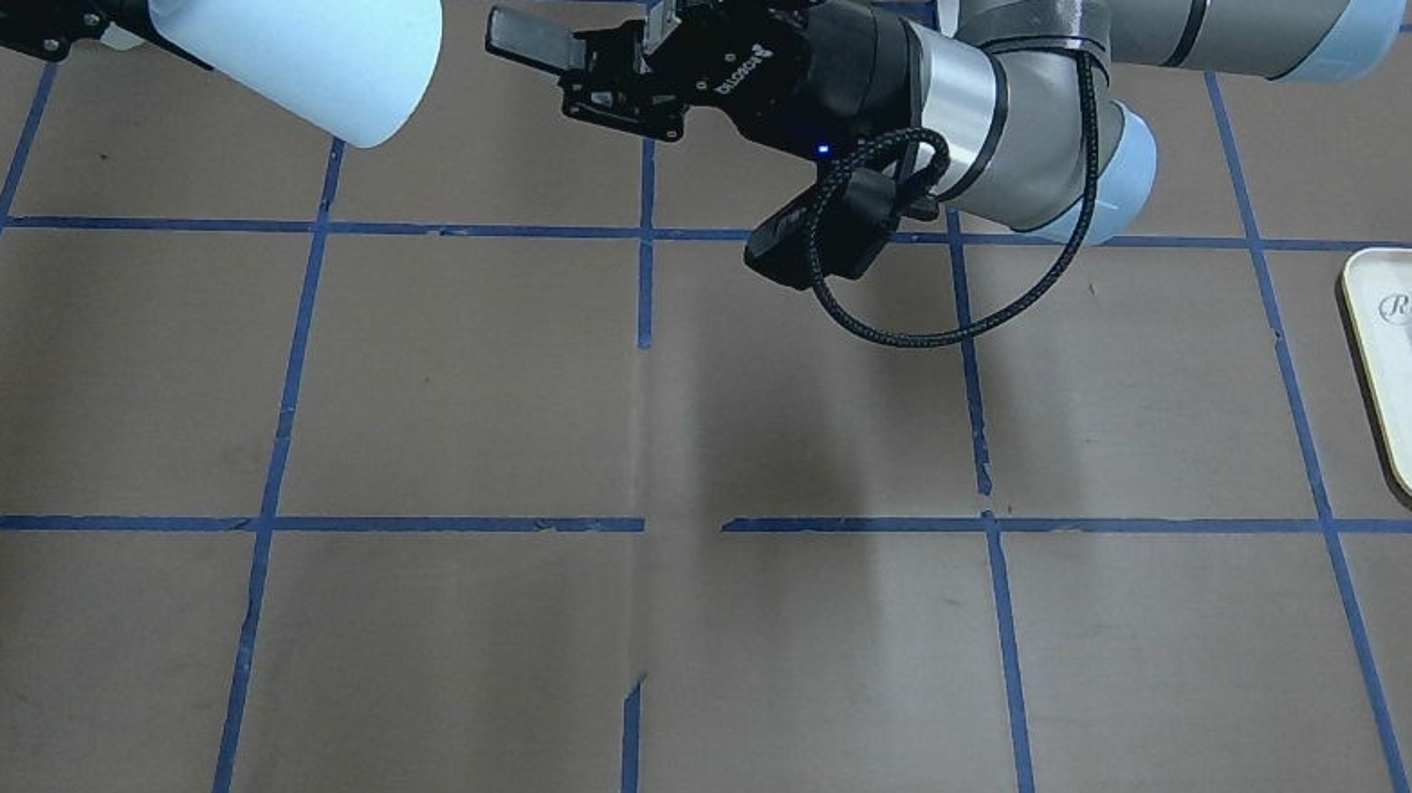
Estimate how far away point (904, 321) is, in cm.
94.0
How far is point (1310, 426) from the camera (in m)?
0.909
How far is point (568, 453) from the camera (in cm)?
87.2
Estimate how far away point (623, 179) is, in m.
0.994
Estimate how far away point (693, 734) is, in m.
0.783
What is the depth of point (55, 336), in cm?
90.0
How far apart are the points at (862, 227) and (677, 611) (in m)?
0.391
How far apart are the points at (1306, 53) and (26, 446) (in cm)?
84.3
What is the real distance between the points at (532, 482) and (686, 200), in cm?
26.2
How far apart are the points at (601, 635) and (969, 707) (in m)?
0.240
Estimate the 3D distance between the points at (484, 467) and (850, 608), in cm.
26.9
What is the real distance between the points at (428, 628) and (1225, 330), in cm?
61.5
